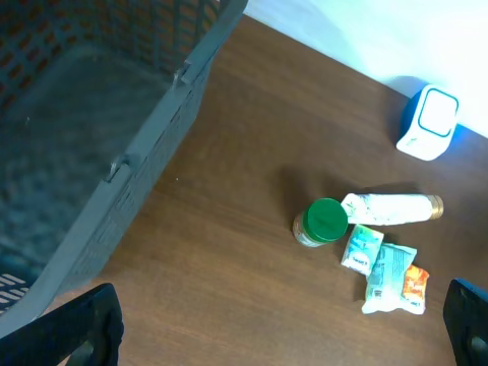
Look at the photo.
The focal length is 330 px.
**how far left or right do the fingers have to go to be in line with the jar at (320, 223)
(in meters) Answer in JSON. Count right as positive.**
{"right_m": 0.053}

**For this image, determine the depth of the jar at (320, 223). (in meters) Answer in JSON.**
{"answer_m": 0.501}

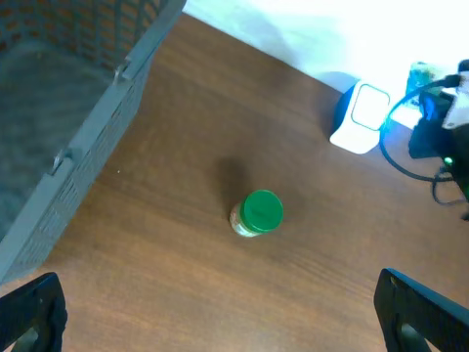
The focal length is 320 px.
**how far left or right do the fingers have to go to be in line with the jar
(in meters) Answer in JSON. Use signs: + is right.**
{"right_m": 0.052}

**For this image, determine the depth of the jar. (in meters) Answer in JSON.**
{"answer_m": 0.491}

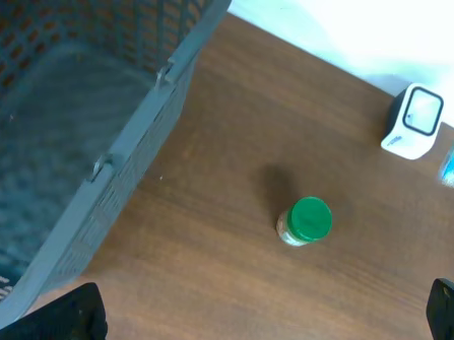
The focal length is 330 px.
**how far left or right do the fingers have to go to be in line with the jar
(in meters) Answer in JSON. Use signs: + is right.**
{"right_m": 0.052}

**For this image, determine the depth of the jar. (in meters) Answer in JSON.**
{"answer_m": 0.490}

